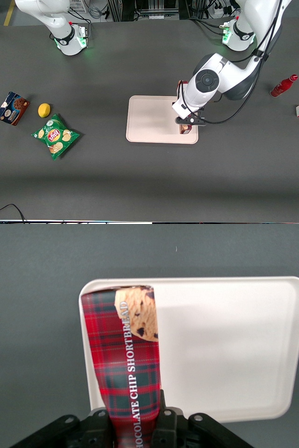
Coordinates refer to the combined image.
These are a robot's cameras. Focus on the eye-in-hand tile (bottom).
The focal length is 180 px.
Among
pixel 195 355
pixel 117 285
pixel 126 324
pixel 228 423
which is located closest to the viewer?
pixel 126 324

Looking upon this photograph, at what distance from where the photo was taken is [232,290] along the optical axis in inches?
12.27

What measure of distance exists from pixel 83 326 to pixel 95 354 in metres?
0.23

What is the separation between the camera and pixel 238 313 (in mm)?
321

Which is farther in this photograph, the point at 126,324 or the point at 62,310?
the point at 62,310

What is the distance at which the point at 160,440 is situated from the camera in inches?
3.31

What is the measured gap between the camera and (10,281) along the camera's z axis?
28.1 centimetres

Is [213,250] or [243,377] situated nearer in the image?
[213,250]

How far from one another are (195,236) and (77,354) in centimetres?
27.8

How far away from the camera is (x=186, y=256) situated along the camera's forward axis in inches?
11.60

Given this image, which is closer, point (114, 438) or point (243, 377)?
point (114, 438)

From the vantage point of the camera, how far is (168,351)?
327 mm

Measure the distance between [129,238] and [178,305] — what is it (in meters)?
0.13

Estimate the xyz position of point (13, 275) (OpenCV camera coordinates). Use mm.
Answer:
(-213, -98, 279)

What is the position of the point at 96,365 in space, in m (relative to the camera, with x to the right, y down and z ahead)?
(-0.029, 0.015, 0.099)

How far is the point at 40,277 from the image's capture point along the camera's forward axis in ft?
0.93

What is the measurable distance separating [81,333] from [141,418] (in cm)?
24.0

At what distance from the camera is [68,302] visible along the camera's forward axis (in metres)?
0.30

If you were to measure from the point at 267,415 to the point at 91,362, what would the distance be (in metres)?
0.37

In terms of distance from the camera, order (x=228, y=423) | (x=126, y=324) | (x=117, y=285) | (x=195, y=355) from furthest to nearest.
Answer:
(x=228, y=423) → (x=195, y=355) → (x=117, y=285) → (x=126, y=324)

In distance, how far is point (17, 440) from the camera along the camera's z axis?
0.35 m

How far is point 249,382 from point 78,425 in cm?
34.3

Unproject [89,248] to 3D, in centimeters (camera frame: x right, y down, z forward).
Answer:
(-9.5, -14.1, 28.0)
